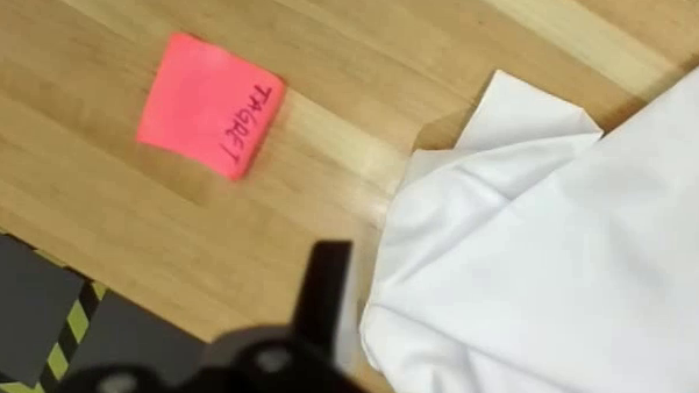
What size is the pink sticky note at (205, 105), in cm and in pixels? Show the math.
Physical span ≈ 7.2 cm
Endpoints: (153, 83), (265, 130)
Span in the image = √((265 - 153)² + (130 - 83)²) = 121 px
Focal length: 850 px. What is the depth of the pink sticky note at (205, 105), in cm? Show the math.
Distance from the camera = focal length × physical span / span in the image = 850 × 7.2 / 121 = 50.6 cm
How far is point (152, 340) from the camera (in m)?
1.711
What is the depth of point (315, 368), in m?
0.111
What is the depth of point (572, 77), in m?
0.478
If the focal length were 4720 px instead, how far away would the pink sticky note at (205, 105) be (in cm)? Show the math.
Distance from the camera = focal length × physical span / span in the image = 4720 × 7.2 / 121 = 280.9 cm
